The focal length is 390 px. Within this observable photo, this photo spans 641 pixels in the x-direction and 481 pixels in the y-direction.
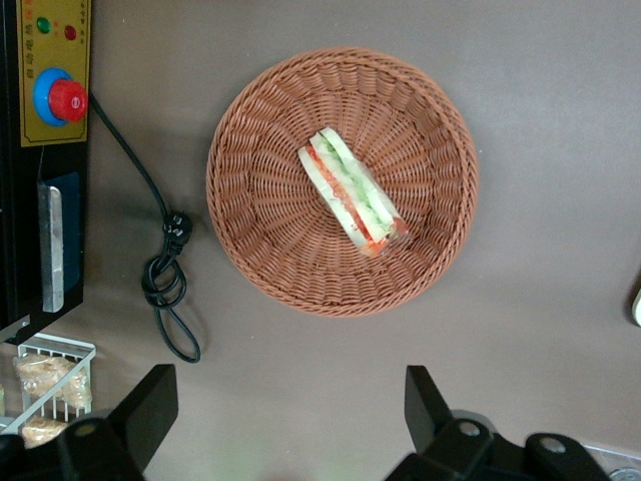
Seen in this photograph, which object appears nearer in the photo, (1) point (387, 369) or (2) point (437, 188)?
(2) point (437, 188)

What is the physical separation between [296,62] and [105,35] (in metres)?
0.24

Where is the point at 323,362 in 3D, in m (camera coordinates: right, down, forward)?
(0.000, 0.167, 0.557)

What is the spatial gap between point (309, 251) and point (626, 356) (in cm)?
43.7

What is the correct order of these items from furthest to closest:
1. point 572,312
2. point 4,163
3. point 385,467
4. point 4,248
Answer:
point 385,467 > point 572,312 > point 4,248 > point 4,163

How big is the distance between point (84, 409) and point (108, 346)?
0.401 ft

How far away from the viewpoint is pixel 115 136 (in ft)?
1.57

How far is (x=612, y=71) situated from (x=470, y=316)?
316mm

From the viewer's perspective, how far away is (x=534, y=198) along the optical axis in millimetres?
458

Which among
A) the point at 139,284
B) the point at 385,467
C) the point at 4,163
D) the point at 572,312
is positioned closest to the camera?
the point at 4,163

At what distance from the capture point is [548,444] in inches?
3.74

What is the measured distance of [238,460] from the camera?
0.63m

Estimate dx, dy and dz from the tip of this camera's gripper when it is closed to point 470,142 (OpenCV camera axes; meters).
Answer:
(0.161, -0.156, 0.228)

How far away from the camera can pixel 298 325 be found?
21.35 inches

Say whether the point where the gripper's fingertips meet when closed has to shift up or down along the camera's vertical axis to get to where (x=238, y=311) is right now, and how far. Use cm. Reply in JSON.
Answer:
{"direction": "down", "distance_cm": 3.9}

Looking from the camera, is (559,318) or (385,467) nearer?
(559,318)

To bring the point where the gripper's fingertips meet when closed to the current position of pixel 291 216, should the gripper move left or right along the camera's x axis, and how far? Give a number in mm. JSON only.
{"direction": "left", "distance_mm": 27}

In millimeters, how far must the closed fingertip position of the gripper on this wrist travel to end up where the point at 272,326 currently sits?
393

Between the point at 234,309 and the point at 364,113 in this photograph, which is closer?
the point at 364,113

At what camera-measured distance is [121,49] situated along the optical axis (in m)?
0.45

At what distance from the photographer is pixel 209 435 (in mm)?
621

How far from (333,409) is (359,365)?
3.47 inches

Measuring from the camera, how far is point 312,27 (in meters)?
0.43

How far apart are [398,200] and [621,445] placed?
484 mm

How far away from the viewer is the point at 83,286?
0.55m

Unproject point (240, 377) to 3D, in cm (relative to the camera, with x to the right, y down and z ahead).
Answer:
(-12.3, 19.7, 58.0)

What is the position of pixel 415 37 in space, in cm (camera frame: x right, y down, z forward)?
(10.0, -22.6, 41.9)
